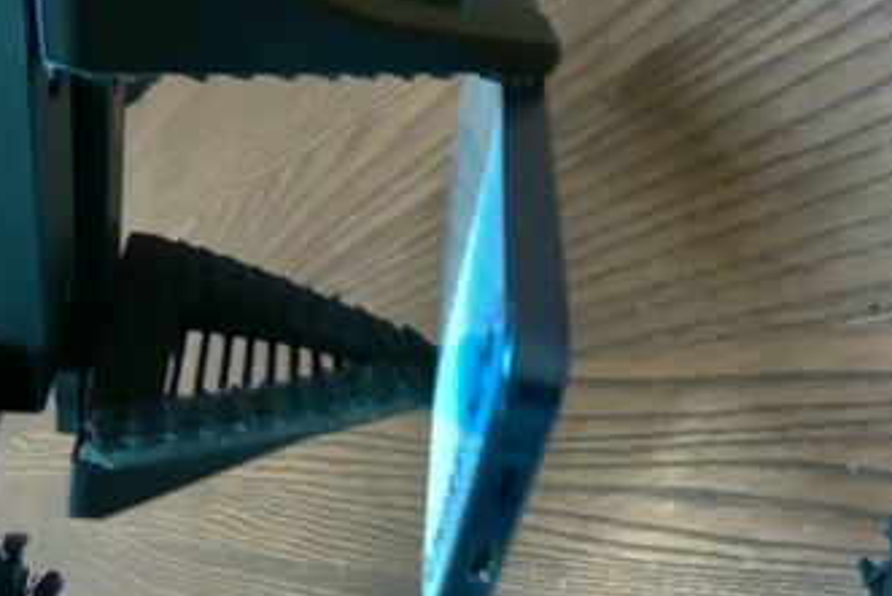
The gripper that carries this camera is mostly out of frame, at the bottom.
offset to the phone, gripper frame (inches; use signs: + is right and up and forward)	[+0.2, +0.9, +0.9]
